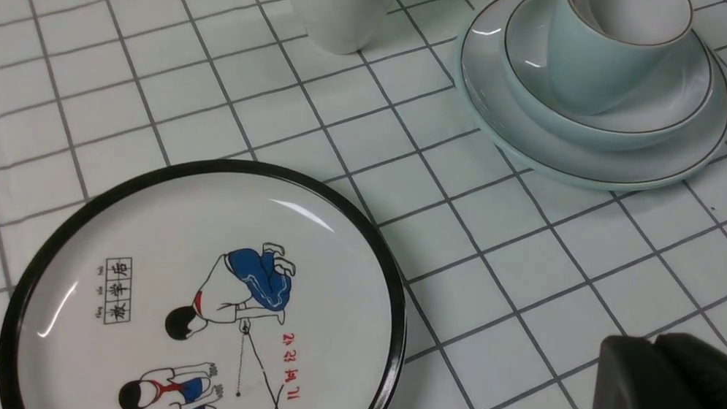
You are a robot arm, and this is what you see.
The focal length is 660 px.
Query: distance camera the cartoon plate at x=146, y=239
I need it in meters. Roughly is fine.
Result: 0.36
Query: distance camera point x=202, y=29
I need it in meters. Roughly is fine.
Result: 0.46
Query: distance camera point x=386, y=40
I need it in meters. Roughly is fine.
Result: 0.46
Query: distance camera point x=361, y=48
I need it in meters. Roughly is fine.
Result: 0.45
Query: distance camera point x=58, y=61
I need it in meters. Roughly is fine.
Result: 0.43
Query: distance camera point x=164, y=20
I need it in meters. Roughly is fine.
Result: 0.46
